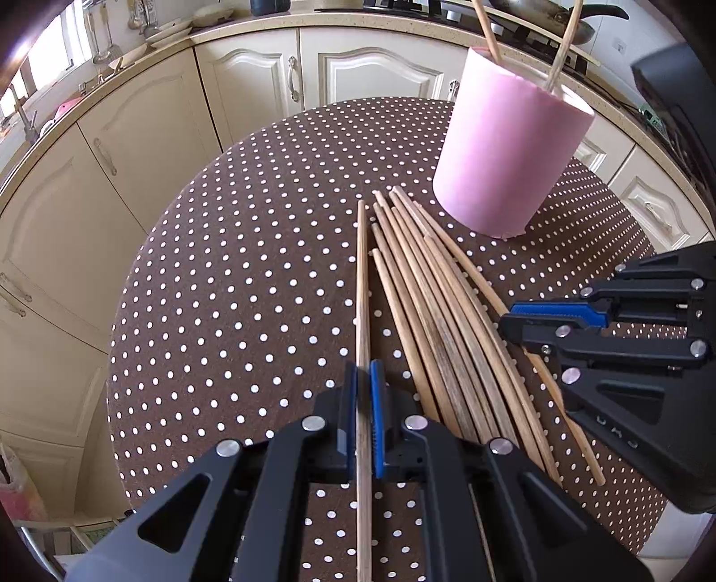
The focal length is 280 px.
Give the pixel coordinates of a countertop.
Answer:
[249, 27]

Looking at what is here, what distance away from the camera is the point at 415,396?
0.13 m

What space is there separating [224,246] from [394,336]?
12.0 cm

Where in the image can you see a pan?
[578, 23]

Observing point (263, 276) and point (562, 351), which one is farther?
point (263, 276)

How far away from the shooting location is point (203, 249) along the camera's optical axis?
0.16 meters

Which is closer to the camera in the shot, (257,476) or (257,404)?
(257,476)

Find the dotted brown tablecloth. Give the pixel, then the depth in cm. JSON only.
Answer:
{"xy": [222, 291], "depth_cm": 14.6}

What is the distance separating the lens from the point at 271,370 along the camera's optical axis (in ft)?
0.42

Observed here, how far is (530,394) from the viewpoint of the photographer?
4.92 inches

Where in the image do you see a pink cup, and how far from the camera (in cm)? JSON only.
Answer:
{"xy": [505, 156], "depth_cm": 11.8}

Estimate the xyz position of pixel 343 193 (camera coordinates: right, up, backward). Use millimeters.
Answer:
(-12, 74, -183)

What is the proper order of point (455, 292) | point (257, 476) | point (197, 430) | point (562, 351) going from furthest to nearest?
point (455, 292)
point (197, 430)
point (562, 351)
point (257, 476)

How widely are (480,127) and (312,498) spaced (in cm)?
20.3

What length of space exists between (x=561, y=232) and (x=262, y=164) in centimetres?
25.8

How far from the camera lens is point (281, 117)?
2.217 feet

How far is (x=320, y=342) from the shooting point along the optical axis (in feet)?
0.45

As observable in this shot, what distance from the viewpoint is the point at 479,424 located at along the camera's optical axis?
0.374ft

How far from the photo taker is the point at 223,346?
13.2 cm

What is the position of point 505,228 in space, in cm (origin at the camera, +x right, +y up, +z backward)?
(9.9, 4.8, -16.5)

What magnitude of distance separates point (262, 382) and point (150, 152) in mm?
880
